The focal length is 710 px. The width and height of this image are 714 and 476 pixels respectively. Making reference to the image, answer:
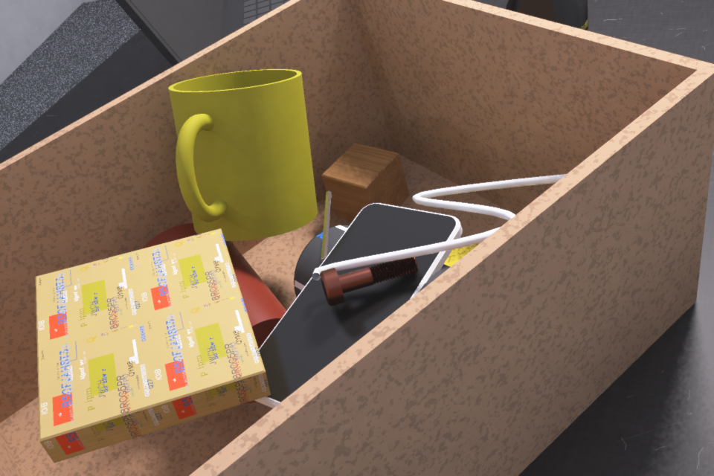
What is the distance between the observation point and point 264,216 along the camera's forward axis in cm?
45.5

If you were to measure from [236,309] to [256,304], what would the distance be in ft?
0.232

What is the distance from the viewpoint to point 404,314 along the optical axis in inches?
10.71

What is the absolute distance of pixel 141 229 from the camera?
518 mm

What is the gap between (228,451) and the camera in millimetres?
246

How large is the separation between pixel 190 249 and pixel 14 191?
141mm

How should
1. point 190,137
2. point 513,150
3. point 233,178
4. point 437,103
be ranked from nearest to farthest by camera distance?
point 190,137 < point 233,178 < point 513,150 < point 437,103

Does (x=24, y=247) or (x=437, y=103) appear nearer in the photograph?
(x=24, y=247)

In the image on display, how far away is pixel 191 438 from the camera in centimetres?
46.3

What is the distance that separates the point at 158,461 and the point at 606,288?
297 millimetres

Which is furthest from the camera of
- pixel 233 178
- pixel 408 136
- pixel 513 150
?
pixel 408 136

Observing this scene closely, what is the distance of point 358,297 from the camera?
0.377 metres

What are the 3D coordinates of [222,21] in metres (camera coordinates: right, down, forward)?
(-0.175, -0.280, 0.914)

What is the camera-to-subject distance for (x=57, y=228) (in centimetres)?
47.9

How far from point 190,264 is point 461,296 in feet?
0.558

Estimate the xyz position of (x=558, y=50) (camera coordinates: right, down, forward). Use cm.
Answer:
(11.6, -10.8, 40.5)

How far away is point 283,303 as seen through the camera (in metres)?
0.533

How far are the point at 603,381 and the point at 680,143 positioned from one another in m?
0.147

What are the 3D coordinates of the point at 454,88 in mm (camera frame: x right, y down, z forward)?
(70, -108, 509)

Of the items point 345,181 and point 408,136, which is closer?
point 345,181

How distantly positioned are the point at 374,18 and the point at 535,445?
0.330 metres

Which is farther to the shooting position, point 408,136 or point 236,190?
point 408,136

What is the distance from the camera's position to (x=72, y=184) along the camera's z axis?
0.472m
